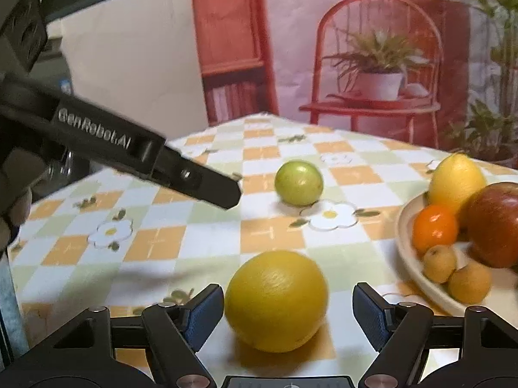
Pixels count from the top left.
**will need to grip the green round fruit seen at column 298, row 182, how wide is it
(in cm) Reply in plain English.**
About 4.7cm across.

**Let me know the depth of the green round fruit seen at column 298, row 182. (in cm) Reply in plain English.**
Approximately 29.8cm.

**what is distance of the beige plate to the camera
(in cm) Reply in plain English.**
17.9cm or so.

